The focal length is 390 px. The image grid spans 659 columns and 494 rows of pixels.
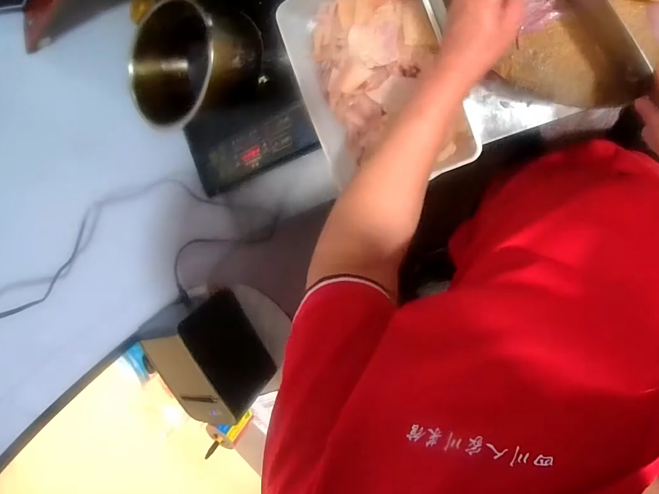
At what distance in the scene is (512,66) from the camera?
0.400 m

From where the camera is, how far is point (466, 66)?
35.4 centimetres

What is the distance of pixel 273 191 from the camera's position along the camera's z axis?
0.751 meters

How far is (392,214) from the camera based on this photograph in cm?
38.5

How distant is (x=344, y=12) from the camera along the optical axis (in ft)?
1.695

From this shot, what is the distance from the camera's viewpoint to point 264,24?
57.3cm

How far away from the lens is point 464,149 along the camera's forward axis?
1.746ft

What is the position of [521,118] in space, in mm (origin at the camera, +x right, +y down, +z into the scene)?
(277, -190, 503)

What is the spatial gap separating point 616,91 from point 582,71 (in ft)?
0.169

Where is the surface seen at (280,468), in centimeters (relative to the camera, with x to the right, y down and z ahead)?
(-4.2, 14.5, 23.0)

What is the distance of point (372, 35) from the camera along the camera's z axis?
0.501 meters

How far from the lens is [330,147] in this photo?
57.4 centimetres

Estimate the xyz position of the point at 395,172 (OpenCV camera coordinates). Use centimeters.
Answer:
(6.5, -7.4, 38.3)
